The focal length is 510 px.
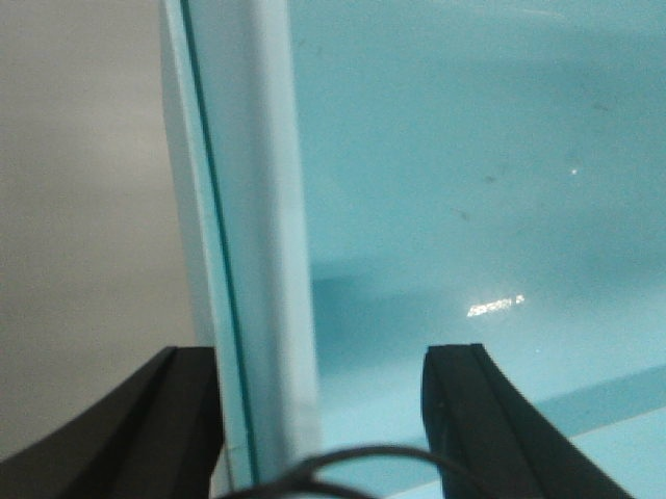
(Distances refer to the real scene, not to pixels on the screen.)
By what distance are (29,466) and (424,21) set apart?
192 mm

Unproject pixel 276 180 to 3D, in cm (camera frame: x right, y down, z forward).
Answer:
(-0.6, -0.6, 7.1)

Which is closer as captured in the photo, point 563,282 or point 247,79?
point 247,79

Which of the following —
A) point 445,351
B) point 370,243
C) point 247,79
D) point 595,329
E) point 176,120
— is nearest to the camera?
point 247,79

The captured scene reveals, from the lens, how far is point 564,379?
22.9 cm

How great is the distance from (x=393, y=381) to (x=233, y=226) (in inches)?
5.44

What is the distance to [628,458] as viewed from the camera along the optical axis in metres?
0.23

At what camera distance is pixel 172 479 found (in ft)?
0.23

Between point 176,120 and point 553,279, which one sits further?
point 553,279

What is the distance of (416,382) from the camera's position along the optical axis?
0.692 ft

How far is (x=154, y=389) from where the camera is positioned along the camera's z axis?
0.296 feet

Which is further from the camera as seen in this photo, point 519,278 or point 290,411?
point 519,278

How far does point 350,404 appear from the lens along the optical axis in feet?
0.68

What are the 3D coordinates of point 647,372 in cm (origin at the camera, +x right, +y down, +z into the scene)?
(15.4, 6.9, 24.5)

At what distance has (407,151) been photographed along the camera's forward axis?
7.99 inches

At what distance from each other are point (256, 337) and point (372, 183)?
0.12 metres

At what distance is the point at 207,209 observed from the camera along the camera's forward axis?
0.10 m

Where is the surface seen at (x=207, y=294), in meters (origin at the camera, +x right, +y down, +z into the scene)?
(-0.023, 0.014, 0.103)

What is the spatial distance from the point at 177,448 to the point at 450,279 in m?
0.15

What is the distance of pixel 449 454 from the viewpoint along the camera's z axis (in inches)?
3.22

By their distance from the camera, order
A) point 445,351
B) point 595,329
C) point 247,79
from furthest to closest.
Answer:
1. point 595,329
2. point 445,351
3. point 247,79

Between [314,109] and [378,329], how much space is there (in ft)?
0.29

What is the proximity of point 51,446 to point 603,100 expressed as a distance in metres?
0.25
